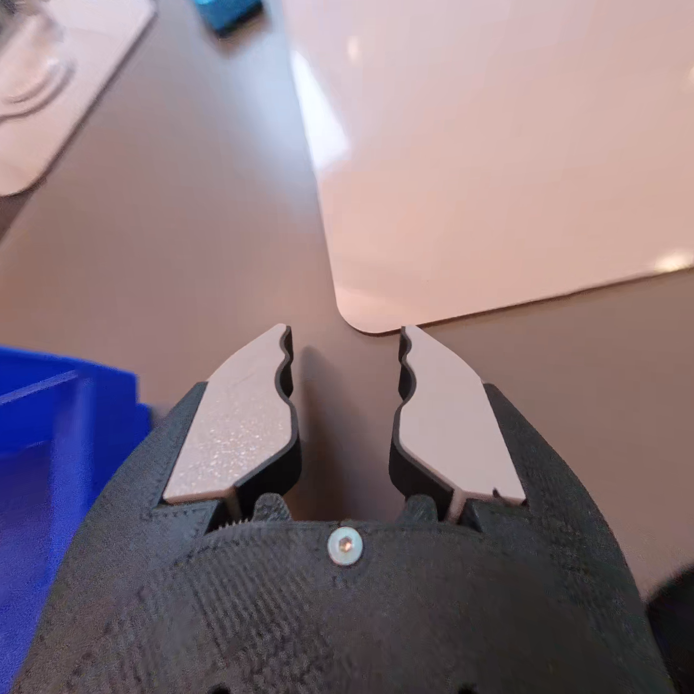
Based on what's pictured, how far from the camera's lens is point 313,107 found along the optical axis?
19.8 cm

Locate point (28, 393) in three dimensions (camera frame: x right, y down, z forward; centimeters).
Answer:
(-12.9, 1.9, 11.8)

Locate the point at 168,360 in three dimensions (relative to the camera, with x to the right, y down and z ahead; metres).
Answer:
(-0.104, 0.008, 0.170)

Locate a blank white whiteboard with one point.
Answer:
[488, 157]

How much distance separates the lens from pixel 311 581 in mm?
46

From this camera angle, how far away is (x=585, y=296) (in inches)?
5.30

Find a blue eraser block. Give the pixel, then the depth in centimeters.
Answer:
(227, 13), 22.6 centimeters

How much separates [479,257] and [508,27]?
16.0 centimetres

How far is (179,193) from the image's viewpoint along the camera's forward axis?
203mm

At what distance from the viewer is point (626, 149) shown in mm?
148

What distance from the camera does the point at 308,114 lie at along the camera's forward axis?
198mm

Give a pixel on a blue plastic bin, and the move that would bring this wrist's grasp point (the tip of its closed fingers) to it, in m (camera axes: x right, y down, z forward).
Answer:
(41, 432), offset (-0.164, 0.055, 0.012)

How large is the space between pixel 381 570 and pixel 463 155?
197 millimetres

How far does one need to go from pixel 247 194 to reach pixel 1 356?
0.148 meters

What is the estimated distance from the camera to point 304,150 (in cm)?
19.0

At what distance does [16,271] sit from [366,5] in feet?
1.059

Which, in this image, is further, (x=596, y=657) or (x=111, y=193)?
(x=111, y=193)

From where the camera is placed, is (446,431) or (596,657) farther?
(446,431)

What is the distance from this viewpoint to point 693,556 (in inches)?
4.13

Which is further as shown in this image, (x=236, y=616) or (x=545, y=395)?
(x=545, y=395)
